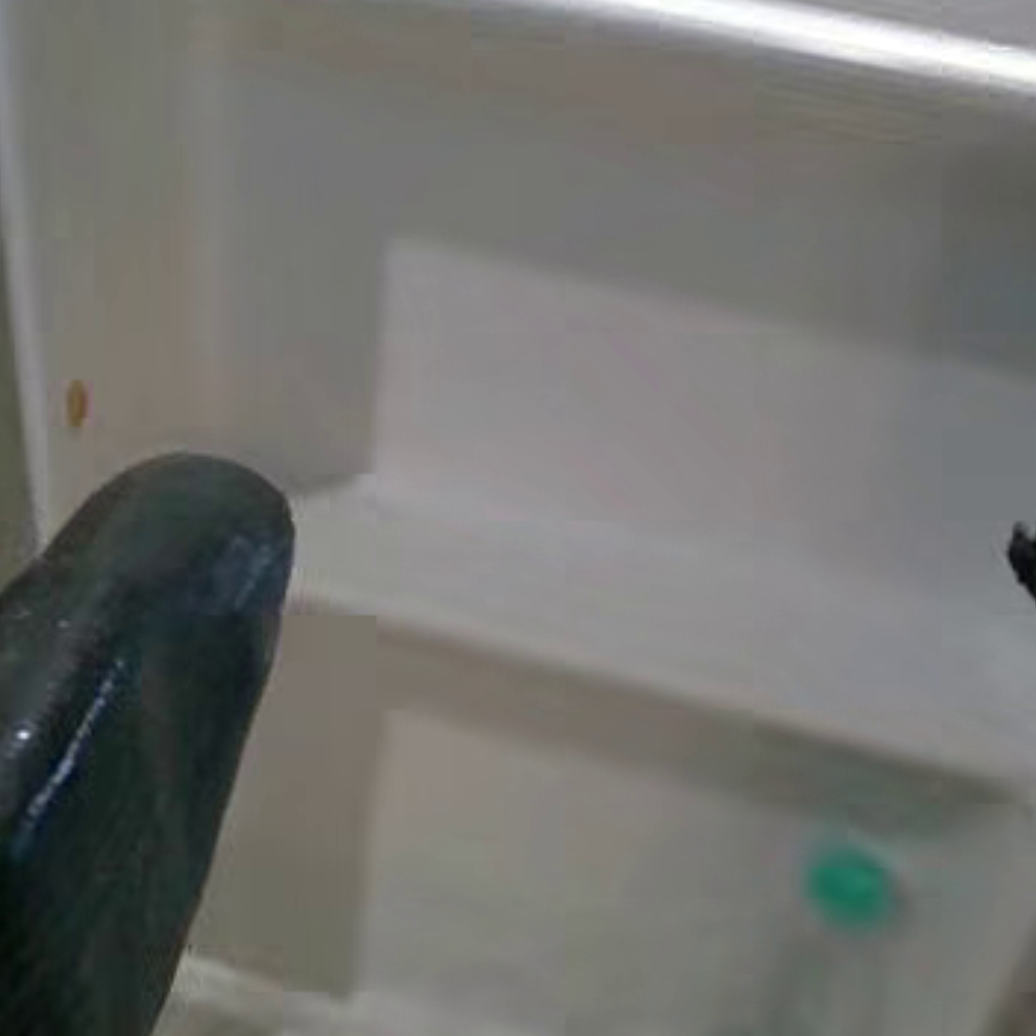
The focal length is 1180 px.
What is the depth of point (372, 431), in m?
0.38
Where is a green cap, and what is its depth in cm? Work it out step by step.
Pixel: (849, 884)
Edge pixels: (817, 854), (884, 920)
Apparent size = sqrt((884 - 817)**2 + (920 - 854)**2) = 94 px
Real size ~ 3.3 cm
Distance = focal length * real size / apparent size = 1180 * 3.3 / 94 = 41.4 cm
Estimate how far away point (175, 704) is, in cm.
7.5
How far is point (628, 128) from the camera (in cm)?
30.2
